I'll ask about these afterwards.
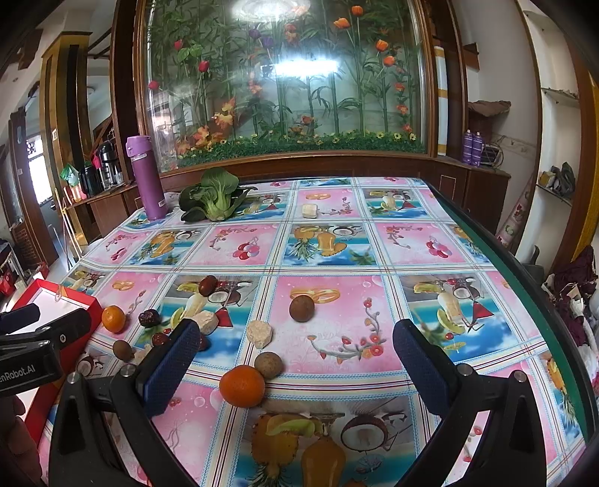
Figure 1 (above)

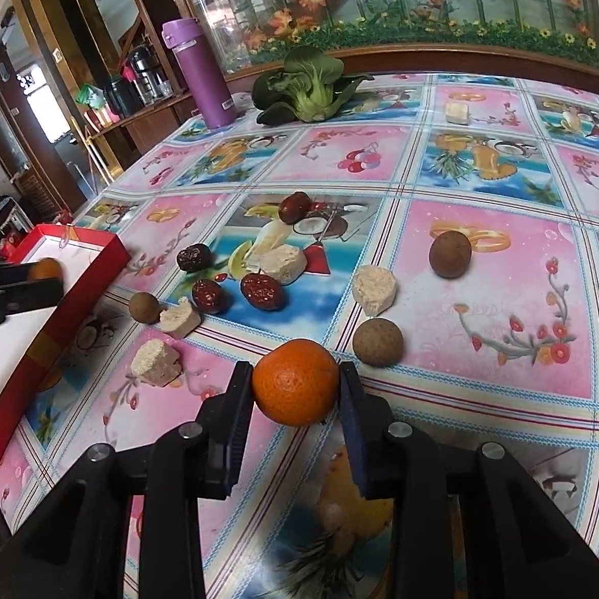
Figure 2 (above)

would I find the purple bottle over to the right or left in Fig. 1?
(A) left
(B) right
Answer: (A)
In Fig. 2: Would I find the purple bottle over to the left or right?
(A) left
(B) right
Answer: (A)
